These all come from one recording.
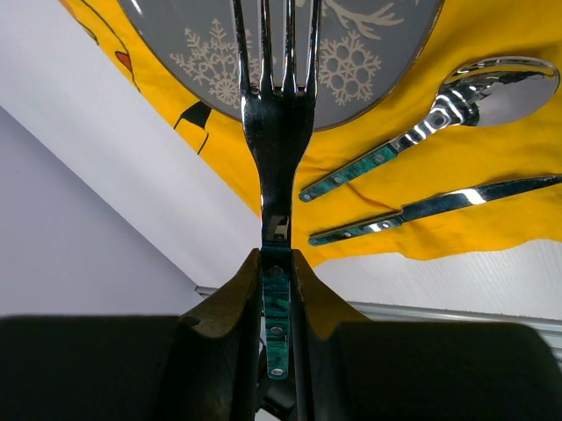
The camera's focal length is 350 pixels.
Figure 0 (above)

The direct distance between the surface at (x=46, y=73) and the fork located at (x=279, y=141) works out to 406 millimeters.
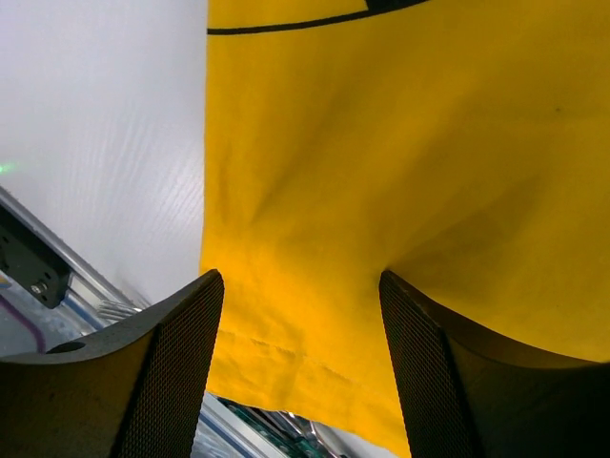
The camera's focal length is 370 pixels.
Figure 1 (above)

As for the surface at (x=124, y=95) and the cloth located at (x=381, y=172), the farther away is the surface at (x=124, y=95).
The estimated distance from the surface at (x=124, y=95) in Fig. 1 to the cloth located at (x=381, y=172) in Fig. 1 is 115 millimeters.
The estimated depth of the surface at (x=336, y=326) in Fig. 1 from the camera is 172 millimeters.
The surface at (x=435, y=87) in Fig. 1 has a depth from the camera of 100 millimeters.
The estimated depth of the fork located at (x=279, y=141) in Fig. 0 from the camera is 119 millimeters.
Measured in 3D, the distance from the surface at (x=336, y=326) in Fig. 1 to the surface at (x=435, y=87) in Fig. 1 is 111 millimeters.
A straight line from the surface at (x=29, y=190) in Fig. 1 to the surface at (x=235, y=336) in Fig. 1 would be 169 millimeters long.
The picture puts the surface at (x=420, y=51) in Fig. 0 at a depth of 170 millimeters.
